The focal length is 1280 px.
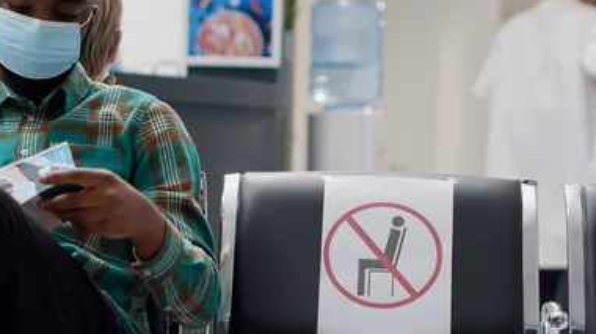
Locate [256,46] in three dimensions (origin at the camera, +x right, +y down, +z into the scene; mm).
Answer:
(-159, -462, 4871)

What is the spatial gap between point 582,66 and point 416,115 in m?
4.58

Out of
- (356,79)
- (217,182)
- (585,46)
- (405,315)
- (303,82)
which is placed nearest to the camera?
(405,315)

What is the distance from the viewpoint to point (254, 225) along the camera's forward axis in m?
1.93

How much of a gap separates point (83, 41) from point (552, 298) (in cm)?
321

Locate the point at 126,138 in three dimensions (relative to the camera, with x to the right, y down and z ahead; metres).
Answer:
(-0.24, -0.04, 1.81)

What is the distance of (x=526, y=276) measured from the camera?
192 centimetres

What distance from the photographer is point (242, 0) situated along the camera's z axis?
4.91m

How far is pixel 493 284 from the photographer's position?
1.90 m

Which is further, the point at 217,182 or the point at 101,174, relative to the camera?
the point at 217,182

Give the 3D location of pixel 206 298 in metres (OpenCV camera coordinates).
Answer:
(-0.13, 0.18, 1.76)

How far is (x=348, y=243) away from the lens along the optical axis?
6.27 ft

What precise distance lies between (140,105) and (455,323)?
0.56 metres

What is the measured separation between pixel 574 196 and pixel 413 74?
785 cm

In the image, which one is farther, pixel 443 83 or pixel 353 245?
pixel 443 83

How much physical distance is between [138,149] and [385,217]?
0.38 m

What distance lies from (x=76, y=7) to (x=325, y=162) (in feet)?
13.4

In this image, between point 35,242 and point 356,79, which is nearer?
point 35,242

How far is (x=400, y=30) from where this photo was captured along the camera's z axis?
9.68 m

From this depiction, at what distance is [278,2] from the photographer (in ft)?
16.1

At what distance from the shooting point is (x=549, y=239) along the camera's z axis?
514 cm

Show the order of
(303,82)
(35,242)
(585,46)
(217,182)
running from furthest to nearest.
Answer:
(303,82) > (585,46) > (217,182) > (35,242)

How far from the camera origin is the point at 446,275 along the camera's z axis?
190 centimetres
